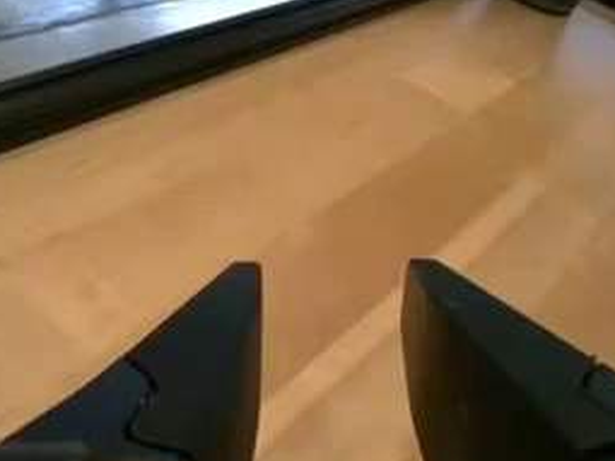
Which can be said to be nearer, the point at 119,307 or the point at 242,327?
the point at 242,327

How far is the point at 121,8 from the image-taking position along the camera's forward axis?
91.05 inches

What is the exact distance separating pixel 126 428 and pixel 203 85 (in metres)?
0.35

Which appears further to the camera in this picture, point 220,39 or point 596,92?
point 596,92

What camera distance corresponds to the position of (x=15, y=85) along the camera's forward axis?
1.034 ft

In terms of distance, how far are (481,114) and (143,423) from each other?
0.43 m

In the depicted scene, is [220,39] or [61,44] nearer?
[220,39]

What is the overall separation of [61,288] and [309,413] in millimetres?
94

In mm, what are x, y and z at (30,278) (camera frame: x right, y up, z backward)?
(-95, -16, -265)

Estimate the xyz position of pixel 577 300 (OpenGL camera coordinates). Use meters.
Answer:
(0.118, -0.030, -0.353)

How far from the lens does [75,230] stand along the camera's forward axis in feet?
0.95

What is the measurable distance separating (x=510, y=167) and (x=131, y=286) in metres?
0.23

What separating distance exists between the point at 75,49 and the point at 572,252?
1.90 m

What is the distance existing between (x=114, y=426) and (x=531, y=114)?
462 mm

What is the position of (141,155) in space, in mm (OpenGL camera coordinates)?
(-73, 33, -336)

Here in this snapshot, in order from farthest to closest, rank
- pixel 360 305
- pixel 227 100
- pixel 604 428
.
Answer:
pixel 227 100
pixel 360 305
pixel 604 428

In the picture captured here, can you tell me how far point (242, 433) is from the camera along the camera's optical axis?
8.7 centimetres

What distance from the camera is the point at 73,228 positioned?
28.9 cm

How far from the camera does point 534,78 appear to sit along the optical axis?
53.6cm

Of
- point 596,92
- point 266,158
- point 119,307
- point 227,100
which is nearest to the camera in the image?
point 119,307

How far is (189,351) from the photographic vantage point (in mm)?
78

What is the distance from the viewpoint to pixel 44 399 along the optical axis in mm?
233

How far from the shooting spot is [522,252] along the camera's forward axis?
370mm
